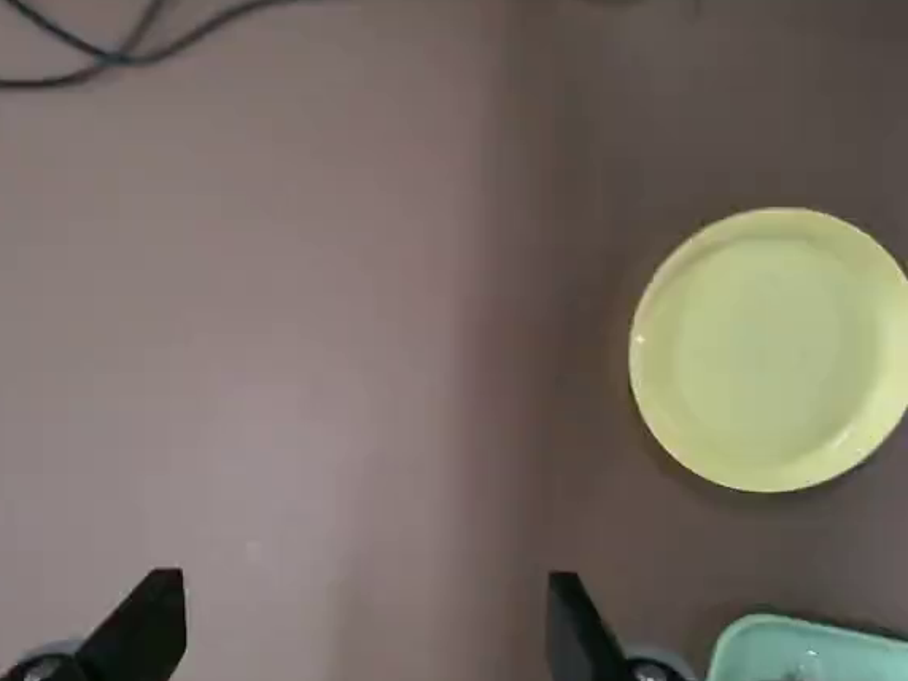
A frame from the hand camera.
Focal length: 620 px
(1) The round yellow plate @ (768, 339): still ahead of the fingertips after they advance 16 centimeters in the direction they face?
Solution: yes
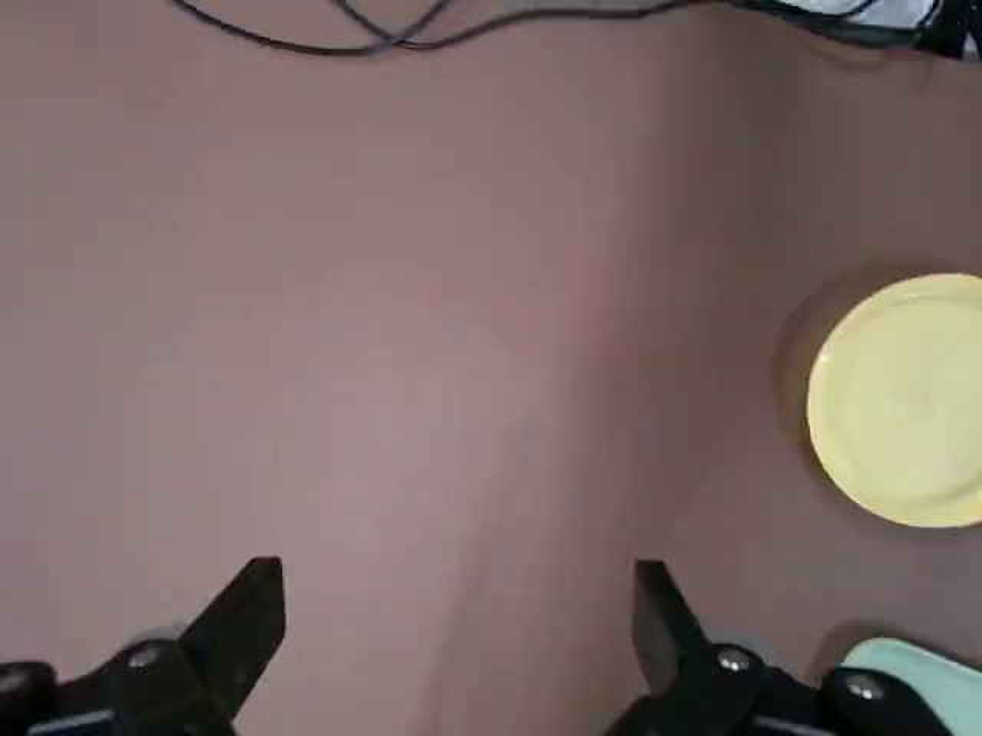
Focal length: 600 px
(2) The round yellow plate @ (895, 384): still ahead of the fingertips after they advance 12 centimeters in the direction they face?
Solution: yes
